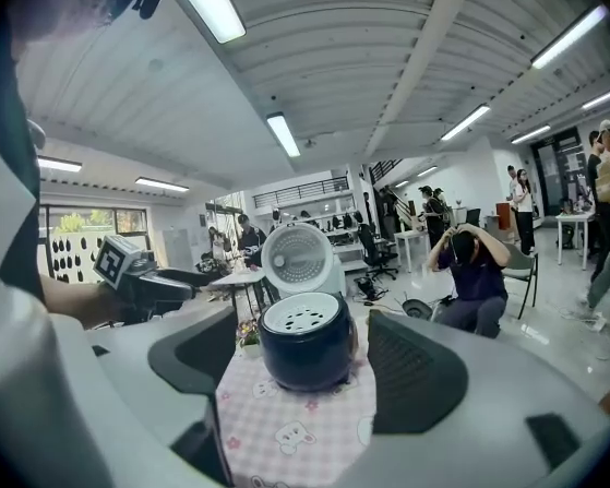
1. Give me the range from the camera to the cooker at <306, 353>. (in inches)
13.9 in.
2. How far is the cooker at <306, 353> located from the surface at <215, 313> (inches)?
14.1 in.
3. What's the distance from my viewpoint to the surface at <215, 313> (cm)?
7.6 cm.
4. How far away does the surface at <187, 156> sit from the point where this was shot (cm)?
232.5 cm.
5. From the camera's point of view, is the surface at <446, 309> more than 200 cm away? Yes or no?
No.
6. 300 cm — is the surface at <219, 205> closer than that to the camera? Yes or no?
No.
